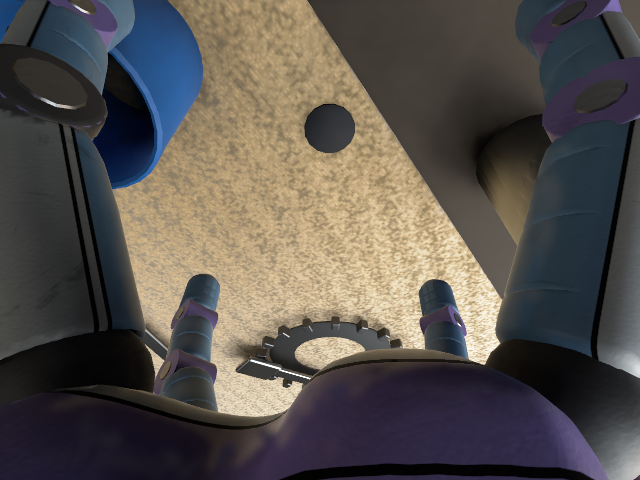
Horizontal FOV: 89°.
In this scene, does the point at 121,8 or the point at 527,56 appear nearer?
the point at 121,8

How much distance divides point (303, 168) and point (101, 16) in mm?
167

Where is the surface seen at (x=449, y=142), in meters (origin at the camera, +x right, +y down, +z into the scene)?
(0.098, -0.074, 0.248)

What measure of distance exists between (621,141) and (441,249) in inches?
10.38

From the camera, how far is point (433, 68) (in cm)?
21.2

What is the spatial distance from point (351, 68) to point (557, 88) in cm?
15.0

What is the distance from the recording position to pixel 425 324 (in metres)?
0.20

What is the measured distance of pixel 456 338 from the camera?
0.580 ft

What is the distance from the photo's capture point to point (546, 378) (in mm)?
49

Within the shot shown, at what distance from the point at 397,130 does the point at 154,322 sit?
1.175 feet

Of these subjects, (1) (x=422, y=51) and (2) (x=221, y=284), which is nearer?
(1) (x=422, y=51)

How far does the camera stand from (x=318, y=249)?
12.44 inches

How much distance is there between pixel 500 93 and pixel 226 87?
0.602 ft

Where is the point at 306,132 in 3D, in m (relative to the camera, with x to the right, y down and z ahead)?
(-0.009, -0.076, 0.231)

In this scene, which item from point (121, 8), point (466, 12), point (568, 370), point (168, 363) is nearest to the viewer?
point (568, 370)

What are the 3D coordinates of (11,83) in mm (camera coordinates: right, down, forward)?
(-59, -30, 63)

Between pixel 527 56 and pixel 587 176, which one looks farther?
pixel 527 56

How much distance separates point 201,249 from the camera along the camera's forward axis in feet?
1.04

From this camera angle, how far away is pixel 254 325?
0.41m

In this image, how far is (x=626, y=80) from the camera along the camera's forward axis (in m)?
0.07

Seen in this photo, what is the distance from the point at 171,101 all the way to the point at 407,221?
0.21 meters

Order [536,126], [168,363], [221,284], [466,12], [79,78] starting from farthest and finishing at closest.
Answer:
[221,284] → [536,126] → [466,12] → [168,363] → [79,78]

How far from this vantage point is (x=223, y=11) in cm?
18.4
